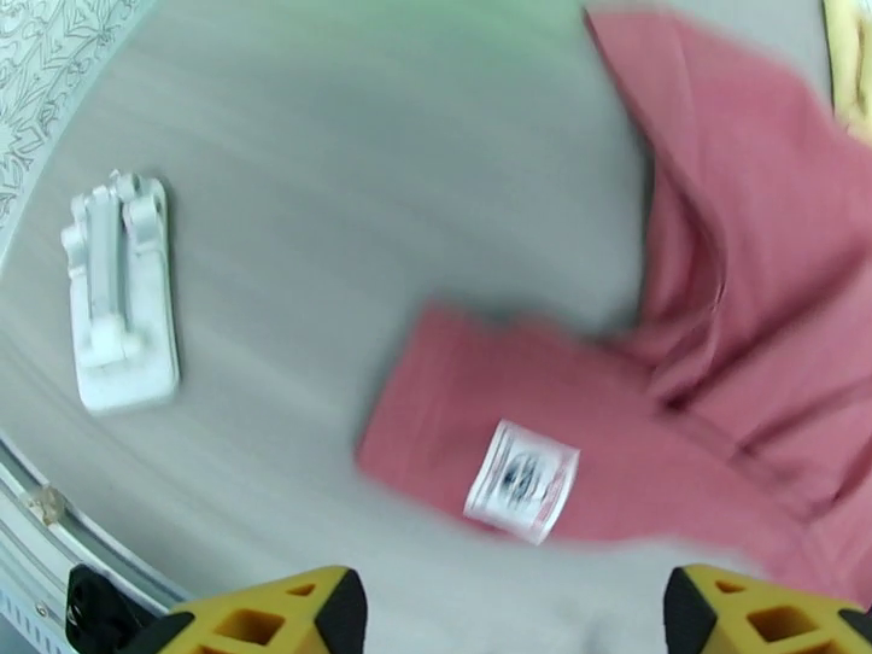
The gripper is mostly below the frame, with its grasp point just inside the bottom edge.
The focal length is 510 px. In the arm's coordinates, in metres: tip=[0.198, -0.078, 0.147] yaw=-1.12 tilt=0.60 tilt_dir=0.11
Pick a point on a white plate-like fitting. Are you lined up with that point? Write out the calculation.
White plate-like fitting: pixel (115, 240)
Where the gripper would land, going straight down: (434, 484)
Gap right in the image ≈ -0.166 m
Gap up in the image ≈ 0.111 m
Image right, in the arm's axes = (cos(yaw), sin(yaw)) = (cos(-1.12), sin(-1.12)) = (0.436, -0.900)
Image up, in the arm's axes = (-sin(yaw), cos(yaw)) = (0.900, 0.436)
Move = gap right × image right + gap up × image up = -0.166 × (0.436, -0.900) + 0.111 × (0.900, 0.436) = (0.028, 0.198) m
New position = tip + move = (0.198, -0.078) + (0.028, 0.198) = (0.226, 0.120) m
Length of the move = √(0.028² + 0.198²) = 0.200 m
Lined up (within 0.02 m)? 0.200 ≥ 0.02, so no
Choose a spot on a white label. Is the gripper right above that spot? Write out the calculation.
White label: pixel (524, 479)
Where the gripper would land, going straight down: (434, 484)
Gap right in the image ≈ 0.043 m
Gap up in the image ≈ 0.001 m
Image right, in the arm's axes = (cos(yaw), sin(yaw)) = (cos(-1.12), sin(-1.12)) = (0.436, -0.900)
Image up, in the arm's axes = (-sin(yaw), cos(yaw)) = (0.900, 0.436)
Move = gap right × image right + gap up × image up = 0.043 × (0.436, -0.900) + 0.001 × (0.900, 0.436) = (0.020, -0.038) m
New position = tip + move = (0.198, -0.078) + (0.020, -0.038) = (0.218, -0.116) m
Length of the move = √(0.020² + (-0.038)²) = 0.043 m
Lined up (within 0.02 m)? 0.043 ≥ 0.02, so no
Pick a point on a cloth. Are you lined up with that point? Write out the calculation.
Cloth: pixel (776, 416)
Where the gripper would land, going straight down: (434, 484)
Gap right in the image ≈ 0.203 m
Gap up in the image ≈ 0.026 m
Image right, in the arm's axes = (cos(yaw), sin(yaw)) = (cos(-1.12), sin(-1.12)) = (0.436, -0.900)
Image up, in the arm's axes = (-sin(yaw), cos(yaw)) = (0.900, 0.436)
Move = gap right × image right + gap up × image up = 0.203 × (0.436, -0.900) + 0.026 × (0.900, 0.436) = (0.112, -0.171) m
New position = tip + move = (0.198, -0.078) + (0.112, -0.171) = (0.310, -0.249) m
Length of the move = √(0.112² + (-0.171)²) = 0.204 m
Lined up (within 0.02 m)? 0.204 ≥ 0.02, so no
